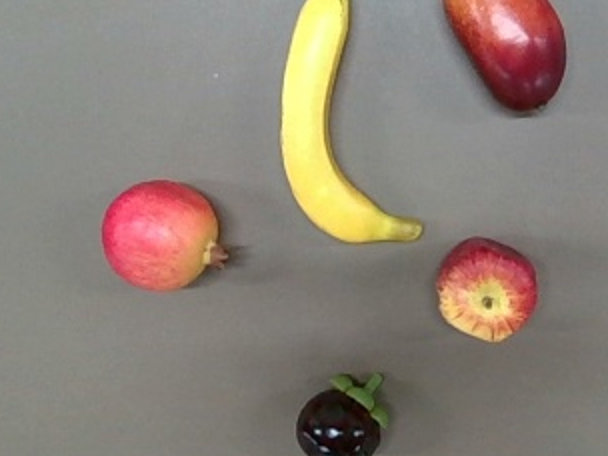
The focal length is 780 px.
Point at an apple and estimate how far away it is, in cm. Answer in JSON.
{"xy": [489, 285], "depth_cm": 51.5}
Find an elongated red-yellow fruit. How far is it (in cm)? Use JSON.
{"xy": [505, 25], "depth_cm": 49.0}
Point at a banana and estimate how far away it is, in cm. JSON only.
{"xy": [329, 199], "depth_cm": 53.7}
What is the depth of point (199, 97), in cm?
56.2
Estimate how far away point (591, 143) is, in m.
0.56
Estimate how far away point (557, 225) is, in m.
0.57
